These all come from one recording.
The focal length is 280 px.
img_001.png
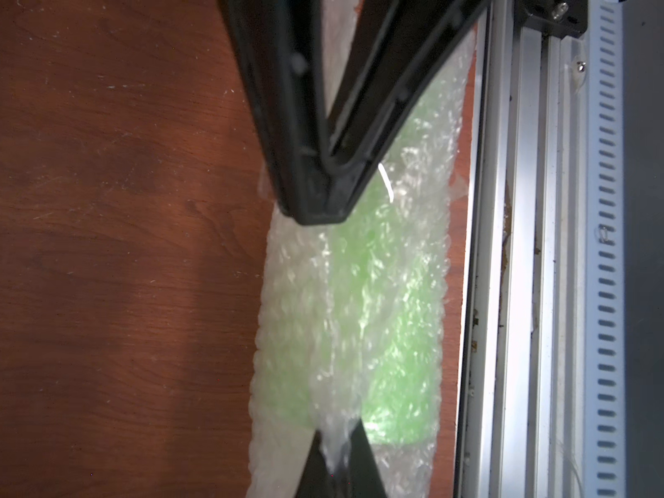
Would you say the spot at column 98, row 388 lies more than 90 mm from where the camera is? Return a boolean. True
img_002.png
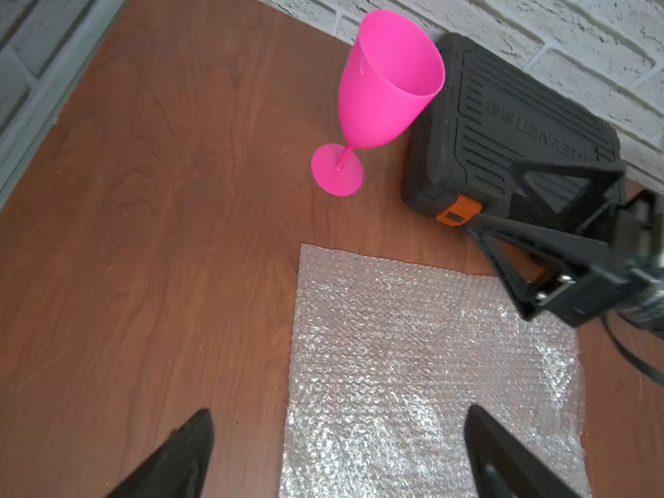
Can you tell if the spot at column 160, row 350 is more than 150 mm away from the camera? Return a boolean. True
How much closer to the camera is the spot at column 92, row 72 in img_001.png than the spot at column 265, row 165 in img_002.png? 164 mm.
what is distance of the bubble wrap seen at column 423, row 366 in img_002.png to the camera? 329 mm.
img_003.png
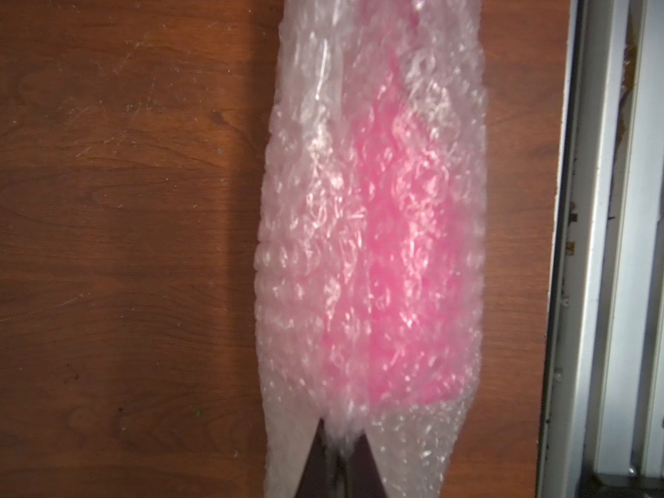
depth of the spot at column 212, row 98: 168 mm.
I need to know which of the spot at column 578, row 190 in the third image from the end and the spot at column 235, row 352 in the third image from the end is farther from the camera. The spot at column 578, row 190 in the third image from the end.
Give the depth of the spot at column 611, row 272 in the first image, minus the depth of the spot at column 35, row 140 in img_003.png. 54 mm.
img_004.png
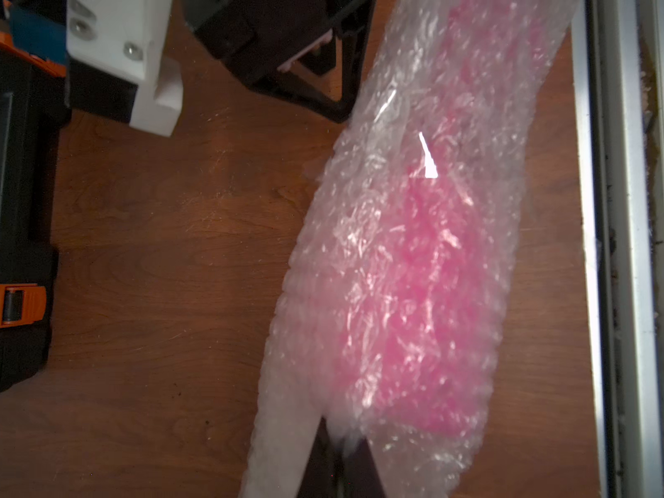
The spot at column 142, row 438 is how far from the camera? 245 mm.
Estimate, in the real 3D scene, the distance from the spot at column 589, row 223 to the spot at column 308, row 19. 187 mm.
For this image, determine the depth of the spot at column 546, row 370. 163 mm.
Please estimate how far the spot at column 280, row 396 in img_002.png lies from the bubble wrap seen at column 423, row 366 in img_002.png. 170 mm.
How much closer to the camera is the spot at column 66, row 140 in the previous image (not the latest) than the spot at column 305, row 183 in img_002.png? 187 mm.
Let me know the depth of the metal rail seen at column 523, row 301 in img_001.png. 218 mm.
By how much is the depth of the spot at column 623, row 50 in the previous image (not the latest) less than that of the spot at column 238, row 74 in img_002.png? 226 mm.
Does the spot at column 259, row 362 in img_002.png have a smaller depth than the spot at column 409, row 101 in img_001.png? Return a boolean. False
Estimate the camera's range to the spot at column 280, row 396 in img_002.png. 282 mm.
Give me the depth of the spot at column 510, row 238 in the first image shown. 227 mm.
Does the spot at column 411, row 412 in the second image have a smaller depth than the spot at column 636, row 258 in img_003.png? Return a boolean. False
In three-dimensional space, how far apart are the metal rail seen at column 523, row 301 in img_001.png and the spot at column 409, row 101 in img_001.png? 216 mm.
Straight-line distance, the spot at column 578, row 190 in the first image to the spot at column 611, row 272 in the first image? 71 mm.
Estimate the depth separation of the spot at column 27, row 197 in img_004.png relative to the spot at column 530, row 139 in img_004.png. 86 mm.
